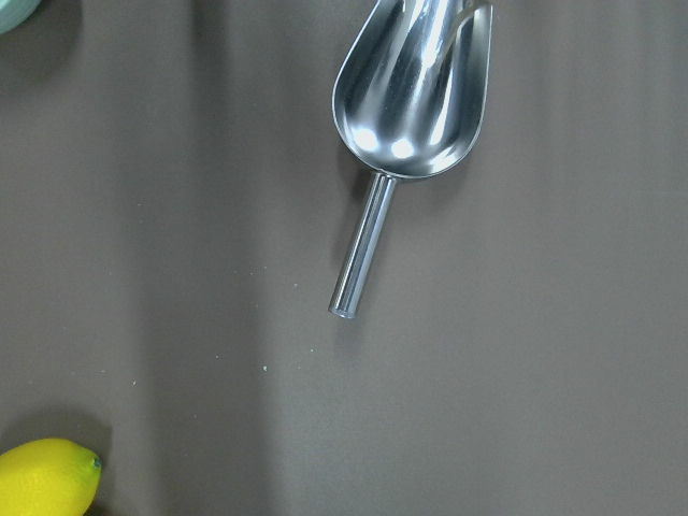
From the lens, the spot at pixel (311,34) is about 35.3cm away.
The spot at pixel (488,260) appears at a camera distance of 36.5cm.
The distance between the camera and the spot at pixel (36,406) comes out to 36.9cm.
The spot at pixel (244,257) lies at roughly 36.3cm from the camera.
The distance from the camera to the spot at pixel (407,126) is 33.1cm.
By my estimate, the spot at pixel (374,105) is 33.0cm from the camera.
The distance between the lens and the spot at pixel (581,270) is 36.7cm.
